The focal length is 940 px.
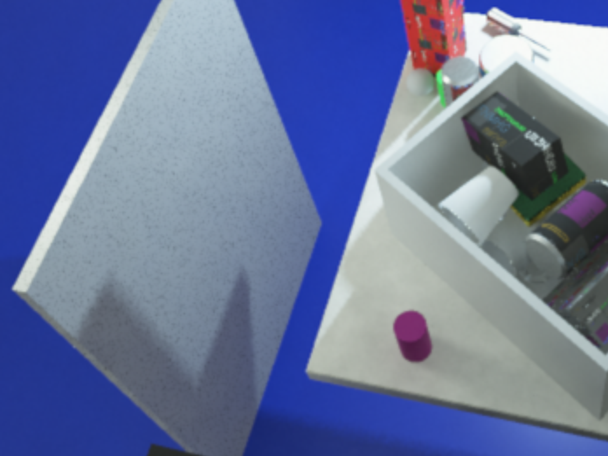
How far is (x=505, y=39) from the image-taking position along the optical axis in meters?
1.418

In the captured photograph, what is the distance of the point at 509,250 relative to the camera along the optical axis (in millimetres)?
1193

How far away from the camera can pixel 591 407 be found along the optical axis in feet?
3.713

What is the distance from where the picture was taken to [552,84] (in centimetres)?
119.5

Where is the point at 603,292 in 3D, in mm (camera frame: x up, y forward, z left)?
(-74, 1053, -341)

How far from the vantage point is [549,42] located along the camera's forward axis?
56.72 inches

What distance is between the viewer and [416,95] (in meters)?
1.427

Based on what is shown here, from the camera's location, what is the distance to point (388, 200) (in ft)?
4.029

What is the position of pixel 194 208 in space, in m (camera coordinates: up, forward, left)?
(0.035, 1.695, 0.191)

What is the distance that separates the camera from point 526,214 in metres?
1.183

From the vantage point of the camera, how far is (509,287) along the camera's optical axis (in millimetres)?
1073
